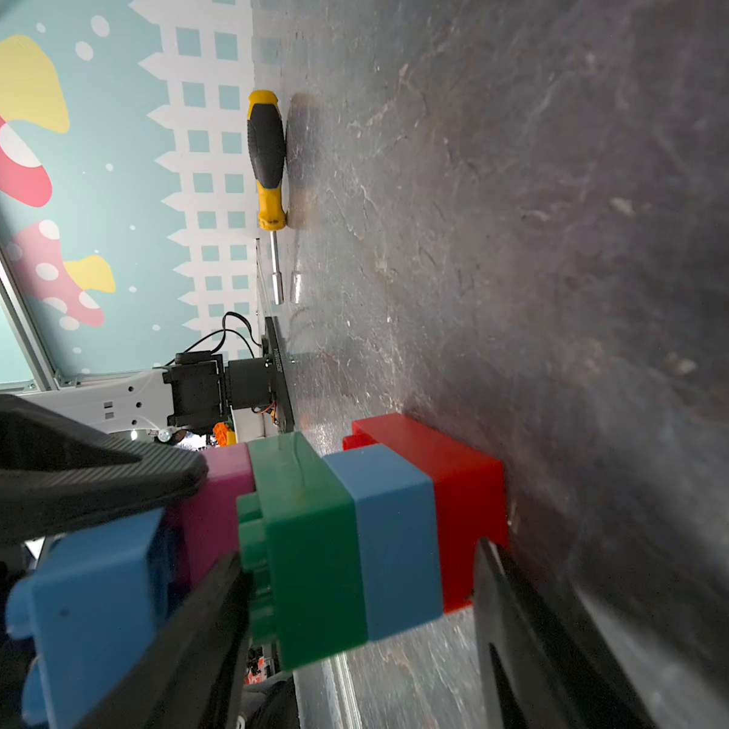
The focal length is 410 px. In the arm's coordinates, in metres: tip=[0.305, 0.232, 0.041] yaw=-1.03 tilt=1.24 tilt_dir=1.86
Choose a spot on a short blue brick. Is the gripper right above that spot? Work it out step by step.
Short blue brick: at (393, 537)
Spot straight below the gripper: (358, 585)
Offset right in the image ≈ 0.001 m
Offset up in the image ≈ 0.011 m
Image right, in the arm's axes = (cos(yaw), sin(yaw)) = (cos(-1.03), sin(-1.03)) = (0.515, -0.857)
Image up, in the arm's axes = (-sin(yaw), cos(yaw)) = (0.857, 0.515)
Move = offset right × image right + offset up × image up = 0.001 × (0.515, -0.857) + 0.011 × (0.857, 0.515) = (0.010, 0.005) m
Target = tip + move = (0.305, 0.232) + (0.010, 0.005) = (0.315, 0.237) m
Length of the move = √(0.010² + 0.005²) = 0.011 m
Lined up (within 0.02 m)? 0.011 < 0.02, so yes
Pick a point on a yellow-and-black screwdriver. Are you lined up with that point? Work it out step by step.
Yellow-and-black screwdriver: at (266, 157)
Spot straight below the gripper: (358, 585)
Offset right in the image ≈ -0.306 m
Offset up in the image ≈ 0.144 m
Image right, in the arm's axes = (cos(yaw), sin(yaw)) = (cos(-1.03), sin(-1.03)) = (0.515, -0.857)
Image up, in the arm's axes = (-sin(yaw), cos(yaw)) = (0.857, 0.515)
Move = offset right × image right + offset up × image up = -0.306 × (0.515, -0.857) + 0.144 × (0.857, 0.515) = (-0.034, 0.336) m
Target = tip + move = (0.305, 0.232) + (-0.034, 0.336) = (0.271, 0.568) m
Length of the move = √((-0.034)² + 0.336²) = 0.338 m
Lined up (within 0.02 m)? 0.338 ≥ 0.02, so no
